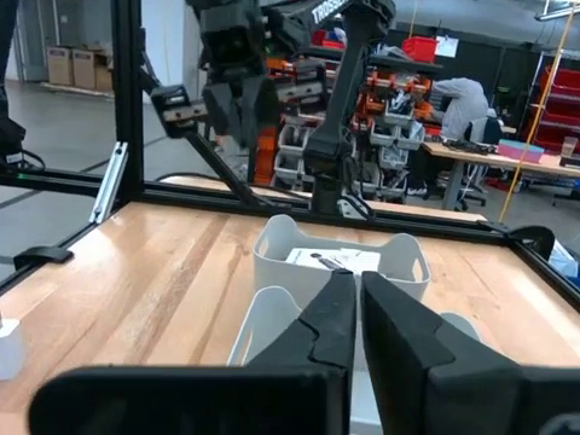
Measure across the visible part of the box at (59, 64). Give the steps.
Physical span ≈ 42.1 cm
Opposite edges: (59, 47), (59, 83)
Span in pixels = 83 - 47 = 36 px
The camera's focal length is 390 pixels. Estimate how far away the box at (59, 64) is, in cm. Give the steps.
Distance = focal length × physical span / span in pixels = 390 × 42.1 / 36 = 456.1 cm
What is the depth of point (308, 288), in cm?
40.1
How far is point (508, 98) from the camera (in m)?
4.16
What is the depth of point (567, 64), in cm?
398.4
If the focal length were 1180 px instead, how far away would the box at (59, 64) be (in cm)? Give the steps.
Distance = focal length × physical span / span in pixels = 1180 × 42.1 / 36 = 1379.9 cm
